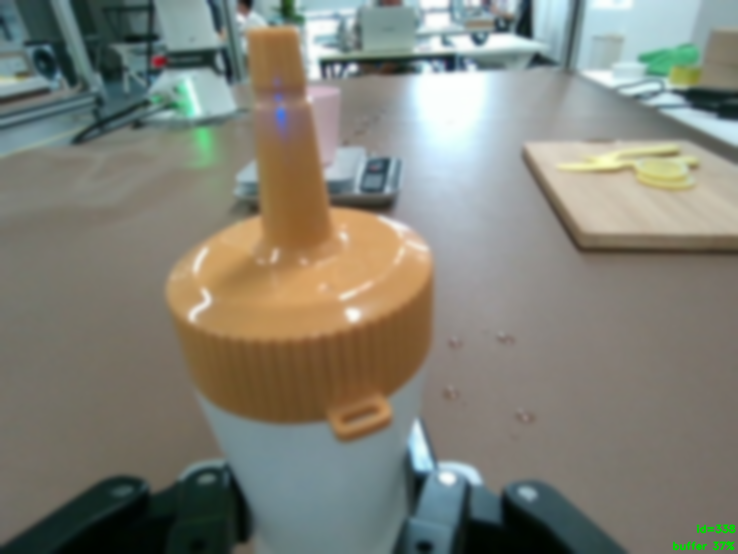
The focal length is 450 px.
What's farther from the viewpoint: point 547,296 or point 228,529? point 547,296
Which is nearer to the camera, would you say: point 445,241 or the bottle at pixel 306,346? the bottle at pixel 306,346
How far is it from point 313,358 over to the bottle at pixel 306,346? 0.3 cm
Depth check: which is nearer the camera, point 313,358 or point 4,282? point 313,358
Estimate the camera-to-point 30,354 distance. 32.0 cm
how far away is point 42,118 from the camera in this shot 155.4 cm
